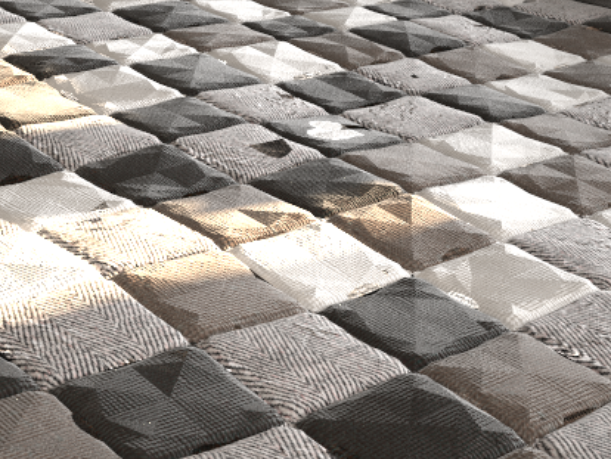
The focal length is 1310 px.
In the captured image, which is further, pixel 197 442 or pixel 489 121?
pixel 489 121

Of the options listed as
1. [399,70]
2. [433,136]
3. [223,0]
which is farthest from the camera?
[223,0]

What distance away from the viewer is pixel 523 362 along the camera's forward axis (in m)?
0.87

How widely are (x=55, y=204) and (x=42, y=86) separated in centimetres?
30

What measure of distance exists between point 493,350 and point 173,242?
25cm

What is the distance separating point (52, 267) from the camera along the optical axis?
0.92 meters

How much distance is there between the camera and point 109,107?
127cm

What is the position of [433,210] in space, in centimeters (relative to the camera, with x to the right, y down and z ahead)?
(11, -2, 109)

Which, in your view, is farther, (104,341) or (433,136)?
(433,136)

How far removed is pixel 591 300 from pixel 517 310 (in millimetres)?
59

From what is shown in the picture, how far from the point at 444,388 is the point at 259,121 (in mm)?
498

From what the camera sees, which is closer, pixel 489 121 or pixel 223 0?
pixel 489 121

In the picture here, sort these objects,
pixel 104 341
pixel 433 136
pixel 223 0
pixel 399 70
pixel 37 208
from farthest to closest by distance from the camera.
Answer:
pixel 223 0, pixel 399 70, pixel 433 136, pixel 37 208, pixel 104 341

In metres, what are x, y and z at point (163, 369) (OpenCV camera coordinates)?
(-0.09, 0.09, 0.81)

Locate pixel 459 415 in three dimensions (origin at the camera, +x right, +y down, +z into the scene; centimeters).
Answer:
(9, 11, 80)

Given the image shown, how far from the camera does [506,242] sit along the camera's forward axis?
106 cm

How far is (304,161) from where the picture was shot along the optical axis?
117cm

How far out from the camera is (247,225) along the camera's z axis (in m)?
1.03

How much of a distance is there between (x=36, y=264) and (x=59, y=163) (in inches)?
8.9

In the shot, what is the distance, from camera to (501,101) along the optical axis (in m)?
1.40

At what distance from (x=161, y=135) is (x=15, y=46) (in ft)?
1.01

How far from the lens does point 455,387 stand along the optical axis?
832 mm

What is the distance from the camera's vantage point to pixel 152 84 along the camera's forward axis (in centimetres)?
133
